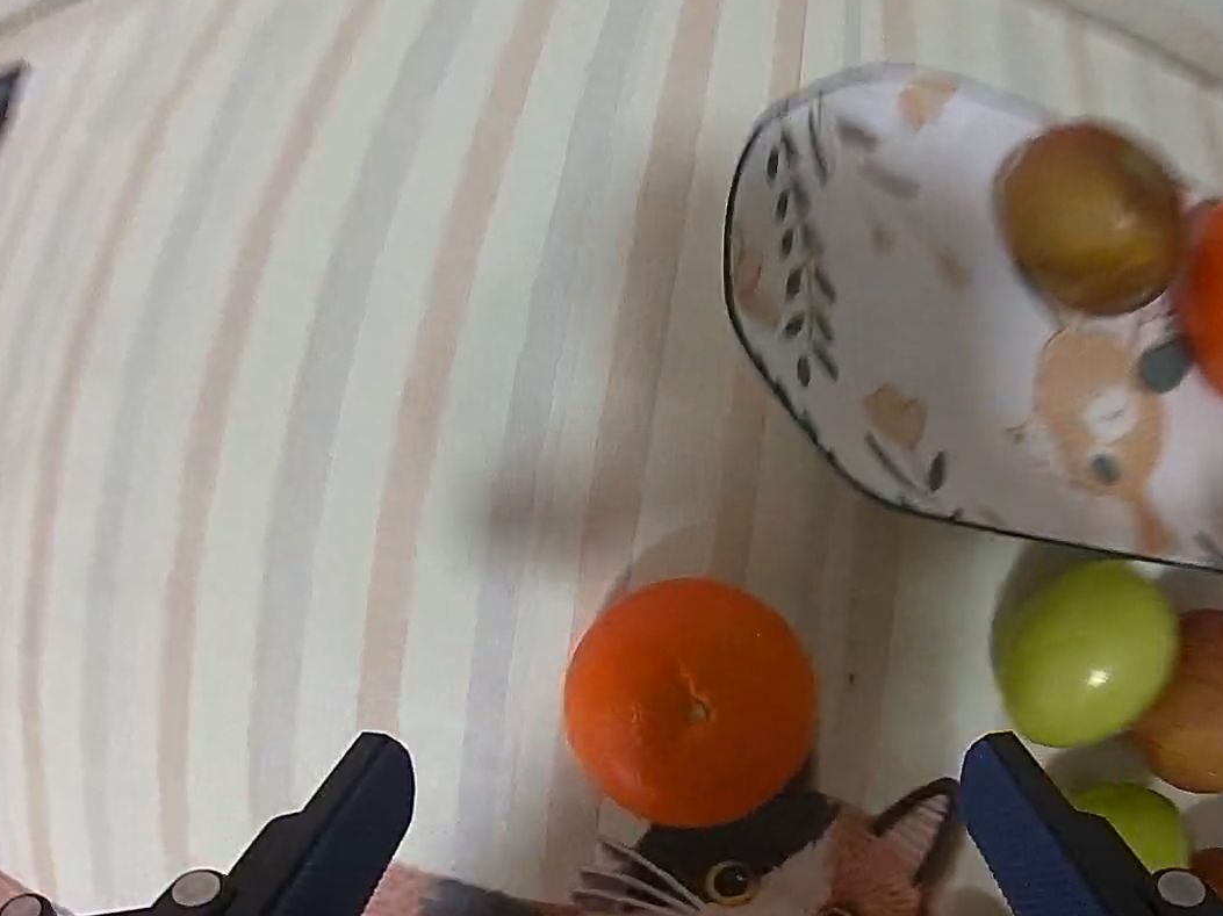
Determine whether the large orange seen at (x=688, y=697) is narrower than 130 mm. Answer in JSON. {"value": true}
